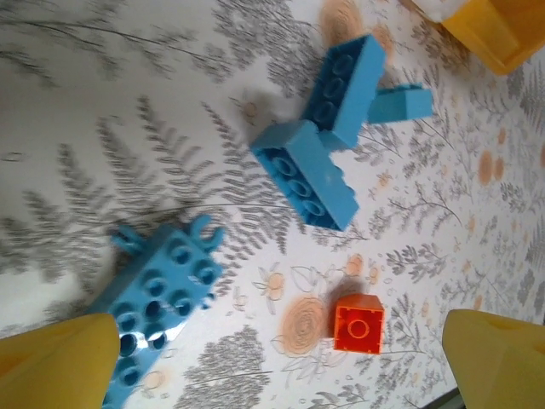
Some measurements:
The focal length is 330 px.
If both were identical tools, which would look larger to this wrist camera, the blue lego near column 161, row 297 or the loose orange lego near column 357, row 324? Format: JSON

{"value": "the blue lego"}

Would a student be correct in claiming the camera is closer to the blue lego near column 161, row 297 than to the loose orange lego near column 357, row 324? Format: JSON

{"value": "yes"}

When the loose orange lego near column 357, row 324 is pulled away from the blue lego near column 161, row 297, which side of the loose orange lego near column 357, row 324 goes last, left or right? Format: JSON

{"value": "left"}

If every pixel's x is replaced by image width minus x, does the blue lego near column 161, row 297 then sit to the right or left of the loose orange lego near column 357, row 324? Format: JSON

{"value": "right"}

